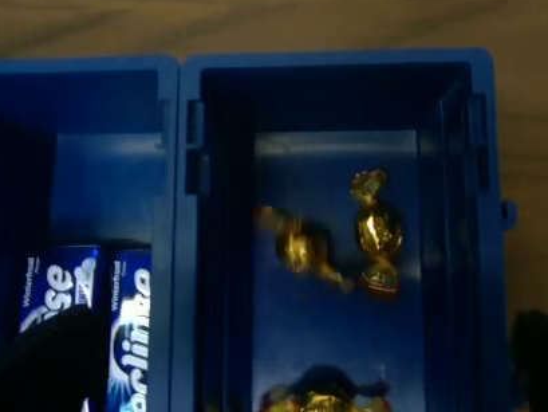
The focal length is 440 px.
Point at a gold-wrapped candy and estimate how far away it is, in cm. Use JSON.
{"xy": [378, 226], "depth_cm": 19.7}
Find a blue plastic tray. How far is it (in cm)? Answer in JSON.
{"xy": [54, 150], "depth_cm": 21.7}
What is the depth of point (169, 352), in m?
0.128
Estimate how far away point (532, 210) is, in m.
0.213
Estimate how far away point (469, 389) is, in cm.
13.6
